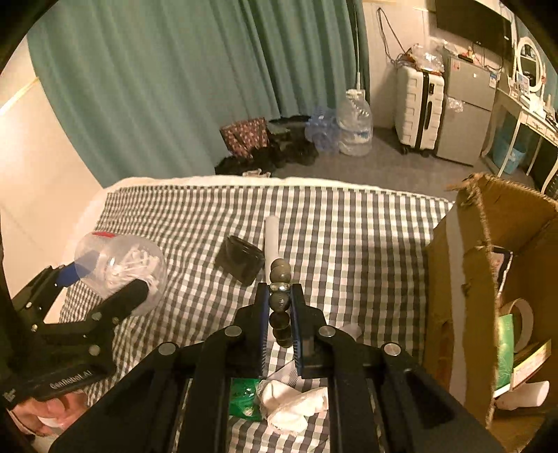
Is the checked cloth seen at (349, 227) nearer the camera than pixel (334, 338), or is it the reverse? Looks like pixel (334, 338).
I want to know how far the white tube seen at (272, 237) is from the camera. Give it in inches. 12.9 inches or so.
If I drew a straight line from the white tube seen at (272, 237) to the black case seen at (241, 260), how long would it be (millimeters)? approx 64 millimeters
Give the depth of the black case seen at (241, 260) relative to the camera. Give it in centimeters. About 29.1 centimeters.
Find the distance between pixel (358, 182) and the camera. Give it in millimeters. It's 1211 millimeters away.
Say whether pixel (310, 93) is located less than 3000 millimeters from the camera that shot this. yes
